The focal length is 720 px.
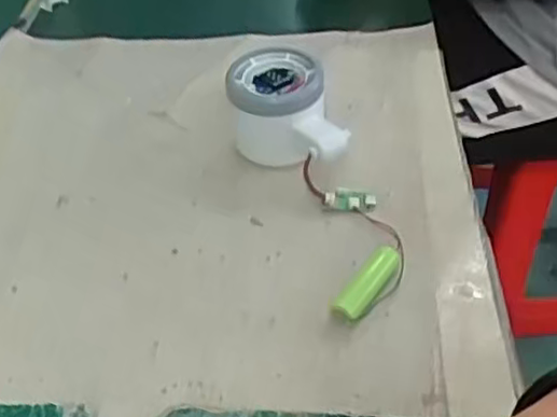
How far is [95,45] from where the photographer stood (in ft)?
1.850

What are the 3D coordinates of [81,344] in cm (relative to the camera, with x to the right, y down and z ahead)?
(-9.8, 6.7, 35.4)

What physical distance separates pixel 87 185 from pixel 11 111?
101mm

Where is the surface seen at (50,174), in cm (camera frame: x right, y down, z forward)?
(-14.4, -2.2, 45.1)

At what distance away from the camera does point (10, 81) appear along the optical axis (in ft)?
1.734

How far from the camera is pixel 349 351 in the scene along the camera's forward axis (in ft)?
1.125

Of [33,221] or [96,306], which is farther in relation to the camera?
[33,221]

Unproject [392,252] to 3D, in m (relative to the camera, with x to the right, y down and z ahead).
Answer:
(0.059, 0.023, 0.370)

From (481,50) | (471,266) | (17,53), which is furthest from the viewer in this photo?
(481,50)

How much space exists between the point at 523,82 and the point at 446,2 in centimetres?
13.7

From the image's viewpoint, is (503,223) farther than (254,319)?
Yes

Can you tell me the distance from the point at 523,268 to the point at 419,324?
0.808 m

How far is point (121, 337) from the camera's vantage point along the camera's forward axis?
35.6 cm

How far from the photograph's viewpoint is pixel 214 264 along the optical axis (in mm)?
389

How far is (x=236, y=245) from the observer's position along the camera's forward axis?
1.312ft

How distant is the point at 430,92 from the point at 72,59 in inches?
10.68

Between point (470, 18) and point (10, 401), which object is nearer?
point (10, 401)

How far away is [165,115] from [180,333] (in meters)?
0.197

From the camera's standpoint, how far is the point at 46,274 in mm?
387

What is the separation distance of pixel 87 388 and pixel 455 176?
0.246 metres

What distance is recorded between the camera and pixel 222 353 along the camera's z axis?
0.344 m

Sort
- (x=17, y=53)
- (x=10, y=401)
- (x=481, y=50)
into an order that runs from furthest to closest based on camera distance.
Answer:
1. (x=481, y=50)
2. (x=17, y=53)
3. (x=10, y=401)

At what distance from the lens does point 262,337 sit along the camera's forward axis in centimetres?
35.4
